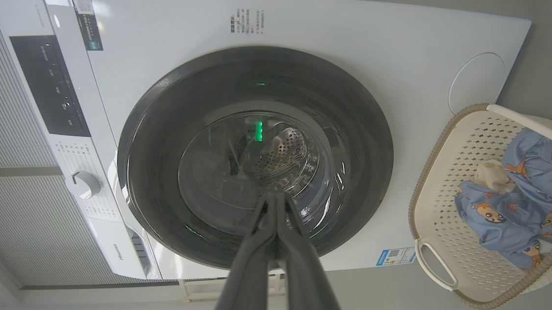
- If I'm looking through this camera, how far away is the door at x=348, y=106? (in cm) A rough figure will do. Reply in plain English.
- The z-distance from the camera to the door at x=348, y=106 is 38 centimetres.
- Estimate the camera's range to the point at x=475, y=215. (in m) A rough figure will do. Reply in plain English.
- The z-distance from the camera to the point at x=475, y=215 is 0.40 metres.
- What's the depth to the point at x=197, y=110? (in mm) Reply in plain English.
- The depth of the point at x=197, y=110 is 369 millimetres.
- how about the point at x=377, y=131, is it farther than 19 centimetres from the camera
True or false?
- true
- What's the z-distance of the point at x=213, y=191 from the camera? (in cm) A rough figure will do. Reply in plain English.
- From the lens, the point at x=213, y=191 is about 50 centimetres away.
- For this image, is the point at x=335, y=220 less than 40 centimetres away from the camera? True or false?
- false
